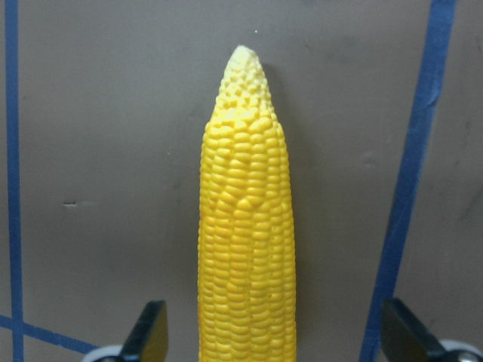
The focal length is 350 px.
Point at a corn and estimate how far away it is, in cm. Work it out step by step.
Position in the image: (245, 239)
Endpoints: (200, 204), (290, 203)
Size in pixels = √((290 − 200)² + (204 − 203)²) = 90 px
Real size ≈ 4.2 cm
Depth = focal length × real size / size in pixels = 350 × 4.2 / 90 = 16.3 cm
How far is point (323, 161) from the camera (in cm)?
17.9
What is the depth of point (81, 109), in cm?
20.9
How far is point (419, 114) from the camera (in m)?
0.164
